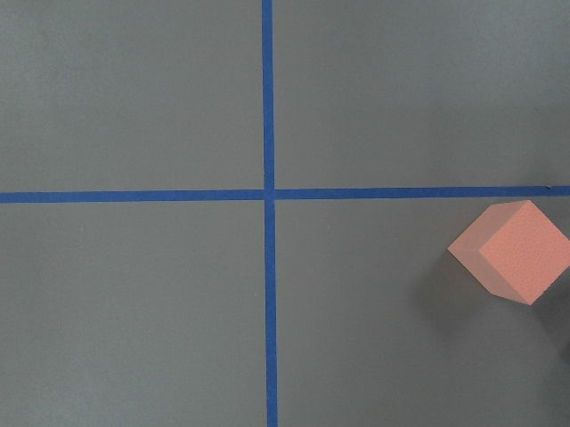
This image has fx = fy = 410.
### Report the point-to-point distance between the spot at column 206, row 178 and the orange block at column 511, row 252. (Unit: cm)
26.9

### What's the camera's distance to the spot at column 240, row 110? (Unit: cm)
39.1

### I want the one farther from the camera, the orange block at column 511, row 252 or the spot at column 206, row 178.
spot at column 206, row 178

### Along the viewing direction, how far away is the spot at column 83, row 46? (Unit: cm)
39.0

### distance camera the spot at column 554, row 350
(Unit: cm)
39.0

### What's the z-distance of the spot at column 109, row 253 from the camera? (Unit: cm)
38.6

### Tell me the distance from the viewpoint to the spot at column 546, row 313. (Unit: cm)
39.1

